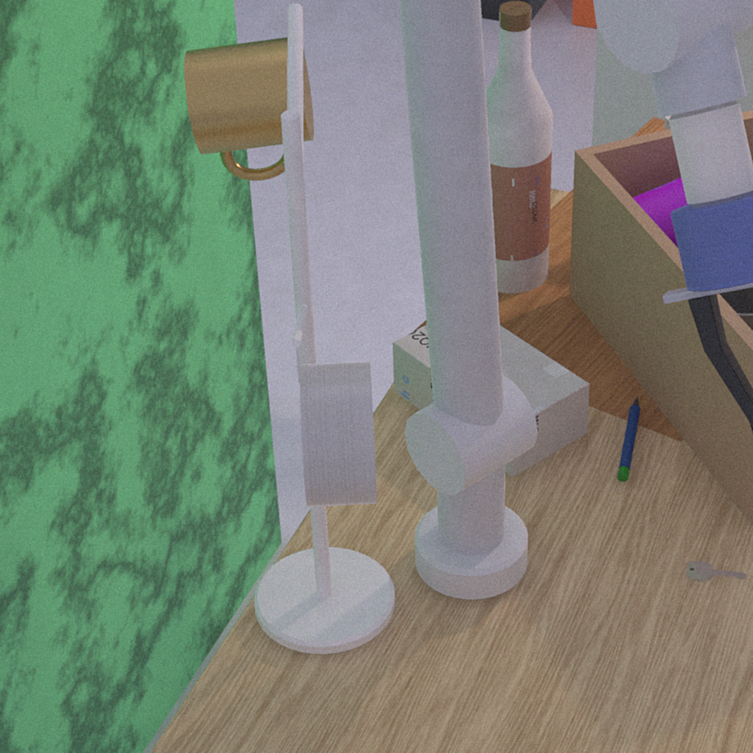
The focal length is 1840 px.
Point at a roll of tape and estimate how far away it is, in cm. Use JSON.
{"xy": [337, 434], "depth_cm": 122.0}
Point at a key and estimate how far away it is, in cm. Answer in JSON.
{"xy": [708, 571], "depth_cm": 155.2}
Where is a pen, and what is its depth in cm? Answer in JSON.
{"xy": [629, 441], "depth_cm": 167.7}
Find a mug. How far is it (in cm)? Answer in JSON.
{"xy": [242, 101], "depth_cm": 140.4}
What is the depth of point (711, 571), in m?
1.55
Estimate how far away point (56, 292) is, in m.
1.84
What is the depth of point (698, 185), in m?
1.16
